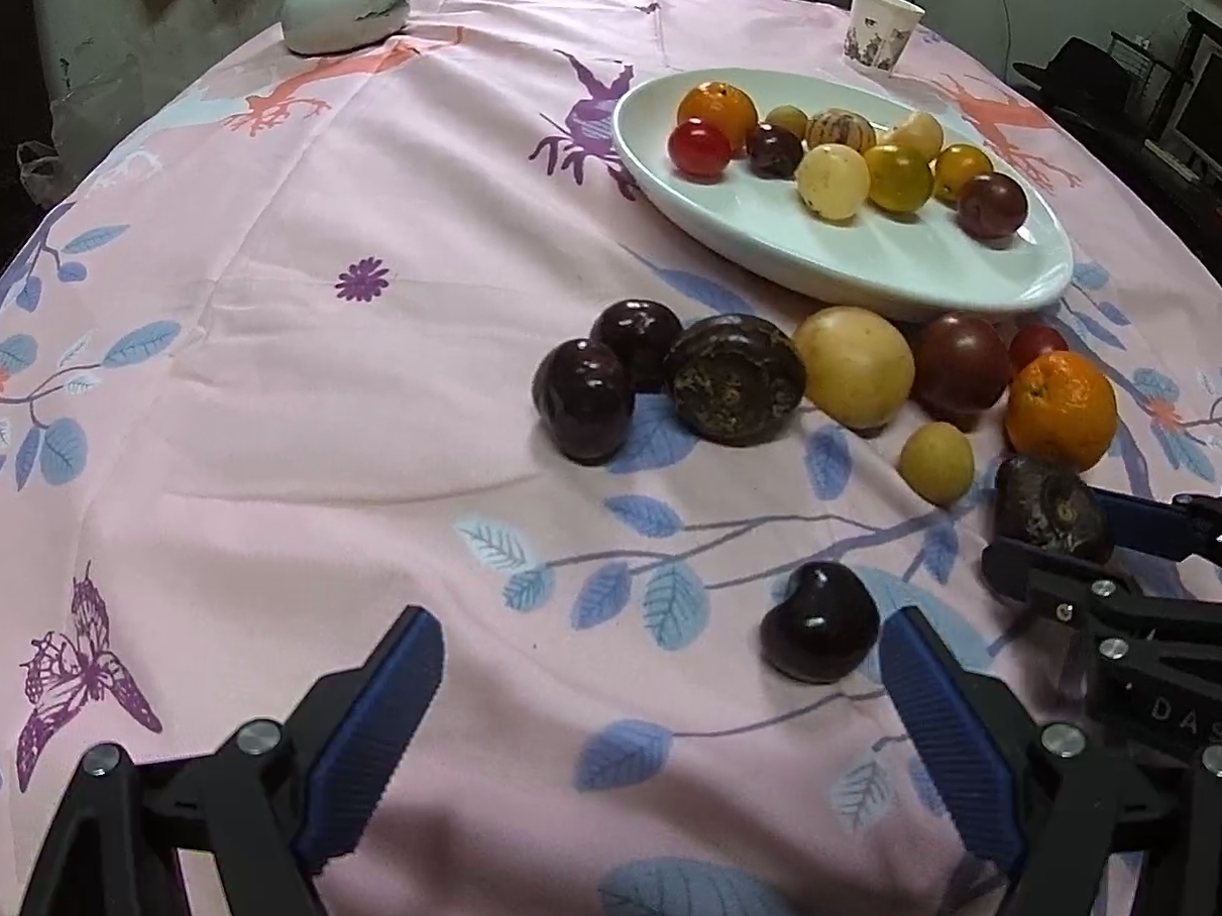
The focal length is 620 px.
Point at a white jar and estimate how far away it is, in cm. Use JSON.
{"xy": [342, 4], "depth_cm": 41.0}
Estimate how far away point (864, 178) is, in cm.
27.1
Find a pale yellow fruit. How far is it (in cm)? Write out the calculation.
Position in the image: (858, 359)
Opposite edges: (843, 307), (872, 428)
Size in the image = sqrt((872 - 843)^2 + (428 - 307)^2) = 124 px
Actual size: about 4.3 cm
Distance = focal length * actual size / size in the image = 620 * 4.3 / 124 = 21.5 cm
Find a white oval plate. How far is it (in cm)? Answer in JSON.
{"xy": [919, 264], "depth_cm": 27.7}
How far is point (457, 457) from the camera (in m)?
0.186
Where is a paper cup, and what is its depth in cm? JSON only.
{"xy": [880, 18], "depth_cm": 44.7}
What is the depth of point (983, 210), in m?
0.286
